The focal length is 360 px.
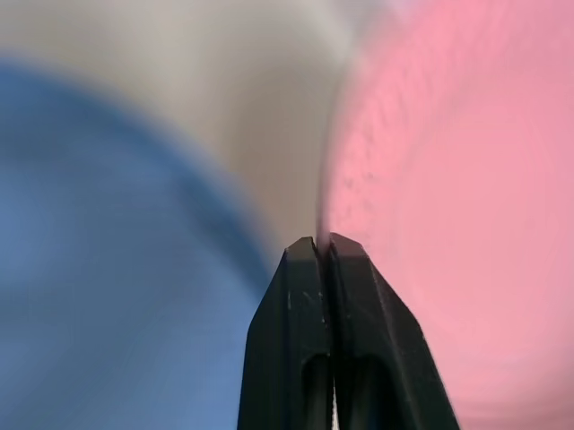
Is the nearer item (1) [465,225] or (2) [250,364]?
(2) [250,364]

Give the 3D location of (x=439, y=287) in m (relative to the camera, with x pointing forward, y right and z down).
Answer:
(0.128, 0.055, 0.025)

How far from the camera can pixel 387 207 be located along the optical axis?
121 mm

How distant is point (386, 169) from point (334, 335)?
0.07 meters

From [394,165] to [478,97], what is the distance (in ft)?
0.15

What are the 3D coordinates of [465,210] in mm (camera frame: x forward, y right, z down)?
(128, 65, -2)

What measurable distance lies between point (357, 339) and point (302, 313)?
0.035ft

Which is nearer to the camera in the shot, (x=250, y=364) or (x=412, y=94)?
(x=250, y=364)

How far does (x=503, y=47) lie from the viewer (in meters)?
0.13

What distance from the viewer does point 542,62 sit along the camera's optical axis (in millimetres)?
135

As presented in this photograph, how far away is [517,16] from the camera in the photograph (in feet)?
0.41

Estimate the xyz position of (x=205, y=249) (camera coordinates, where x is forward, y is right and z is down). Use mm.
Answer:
(140, -33, 13)

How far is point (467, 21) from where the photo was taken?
0.393 ft

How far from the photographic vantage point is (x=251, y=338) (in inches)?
2.50

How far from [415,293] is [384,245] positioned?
0.02 meters

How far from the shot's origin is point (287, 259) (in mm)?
79

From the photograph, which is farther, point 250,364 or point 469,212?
point 469,212

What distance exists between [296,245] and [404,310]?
0.03 meters

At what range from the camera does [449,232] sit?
0.13 metres

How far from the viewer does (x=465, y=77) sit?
0.420 ft
